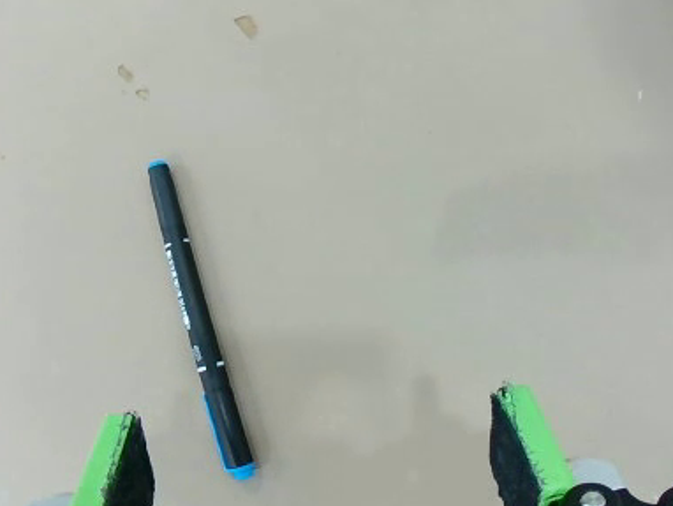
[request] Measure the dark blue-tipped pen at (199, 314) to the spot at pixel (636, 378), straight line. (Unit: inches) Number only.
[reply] 6.9
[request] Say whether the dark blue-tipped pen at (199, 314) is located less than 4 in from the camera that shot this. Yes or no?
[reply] no
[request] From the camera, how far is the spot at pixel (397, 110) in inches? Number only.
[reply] 9.9
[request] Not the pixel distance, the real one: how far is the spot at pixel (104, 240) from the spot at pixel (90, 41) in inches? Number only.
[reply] 3.7
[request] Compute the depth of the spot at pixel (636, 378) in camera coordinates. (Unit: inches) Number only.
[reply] 9.1
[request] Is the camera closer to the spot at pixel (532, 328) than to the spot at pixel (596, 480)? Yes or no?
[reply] no
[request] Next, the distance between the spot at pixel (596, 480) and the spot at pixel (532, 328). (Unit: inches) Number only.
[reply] 5.3
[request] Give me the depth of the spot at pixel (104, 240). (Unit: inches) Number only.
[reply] 10.1
